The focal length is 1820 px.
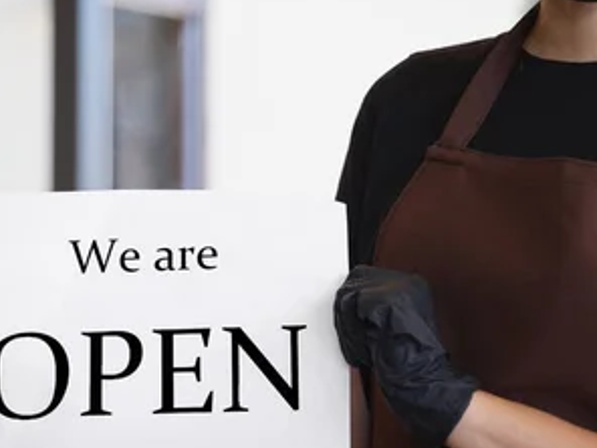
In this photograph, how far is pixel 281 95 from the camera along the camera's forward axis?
7.06m

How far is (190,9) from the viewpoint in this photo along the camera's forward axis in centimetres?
671

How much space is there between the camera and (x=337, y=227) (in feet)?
4.49

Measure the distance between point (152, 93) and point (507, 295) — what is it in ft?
17.4

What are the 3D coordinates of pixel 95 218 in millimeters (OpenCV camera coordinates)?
(-156, -4, 1414)

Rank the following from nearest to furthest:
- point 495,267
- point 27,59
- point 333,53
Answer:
point 495,267, point 27,59, point 333,53

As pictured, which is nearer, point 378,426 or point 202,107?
point 378,426

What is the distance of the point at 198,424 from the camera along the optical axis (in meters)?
1.39

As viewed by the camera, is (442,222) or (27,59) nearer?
(442,222)

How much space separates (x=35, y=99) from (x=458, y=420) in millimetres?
4734

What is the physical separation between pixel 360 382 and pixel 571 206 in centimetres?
25

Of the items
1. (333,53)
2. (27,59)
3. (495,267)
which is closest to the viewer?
(495,267)

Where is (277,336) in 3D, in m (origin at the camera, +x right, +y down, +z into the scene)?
(-0.02, 0.08, 1.37)

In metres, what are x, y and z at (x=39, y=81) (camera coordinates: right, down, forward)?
(-0.82, -0.45, 5.81)

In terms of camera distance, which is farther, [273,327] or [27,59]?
[27,59]

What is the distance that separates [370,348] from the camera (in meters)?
1.25

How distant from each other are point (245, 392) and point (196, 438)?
0.17 feet

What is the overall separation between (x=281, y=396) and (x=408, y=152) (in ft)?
0.73

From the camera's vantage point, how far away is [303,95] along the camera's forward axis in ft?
23.3

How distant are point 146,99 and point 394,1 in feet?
4.36

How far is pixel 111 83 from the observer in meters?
6.33

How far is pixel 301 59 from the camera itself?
711 cm

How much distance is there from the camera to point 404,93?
147 cm
